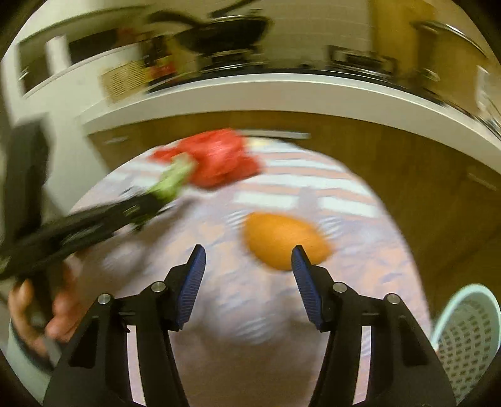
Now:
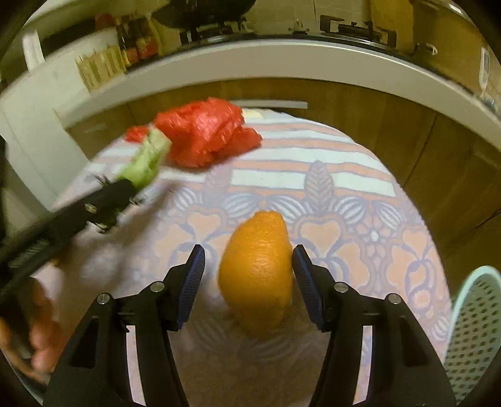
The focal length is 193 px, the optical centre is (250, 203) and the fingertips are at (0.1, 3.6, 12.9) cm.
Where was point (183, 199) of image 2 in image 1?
[196, 212]
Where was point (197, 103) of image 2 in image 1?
[212, 133]
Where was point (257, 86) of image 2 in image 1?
[265, 117]
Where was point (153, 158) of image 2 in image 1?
[180, 177]
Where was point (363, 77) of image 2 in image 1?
[363, 111]
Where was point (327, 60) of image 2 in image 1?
[328, 96]
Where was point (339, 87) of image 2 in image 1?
[340, 120]
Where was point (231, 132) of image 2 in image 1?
[238, 159]
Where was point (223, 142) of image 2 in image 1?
[231, 167]
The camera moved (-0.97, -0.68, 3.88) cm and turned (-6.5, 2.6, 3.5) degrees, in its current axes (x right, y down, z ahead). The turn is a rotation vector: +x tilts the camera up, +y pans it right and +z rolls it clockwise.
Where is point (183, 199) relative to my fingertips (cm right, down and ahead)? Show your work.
Match in image 1: (196, 212)
Lens distortion: small
With the camera's turn undone = (196, 212) rotated by (6.5, -2.6, -3.5) degrees = (186, 194)
Disparity in y = 194 - 199 = -5 px, too small to triangulate
Depth by eye: about 18.6 cm
Right of the camera: about -6.7 cm
Down from the camera: about -0.4 cm
From the fingertips = (right, down, depth) - fingertips = (-6.7, -0.4, 18.6) - (0.1, 3.6, 12.9) = (-6.8, -4.0, 5.7) cm
Would closing now pinch that exact spot? no
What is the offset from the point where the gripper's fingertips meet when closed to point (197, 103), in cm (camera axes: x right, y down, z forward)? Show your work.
Match in image 1: (212, 133)
Lens distortion: too large to triangulate
Depth by eye: about 18.9 cm
Right of the camera: about -5.9 cm
Down from the camera: about -11.2 cm
From the fingertips = (right, down, depth) - fingertips = (-5.9, -11.2, 18.9) - (0.1, 3.6, 12.9) = (-6.0, -14.8, 6.0) cm
Would closing now pinch that exact spot? no
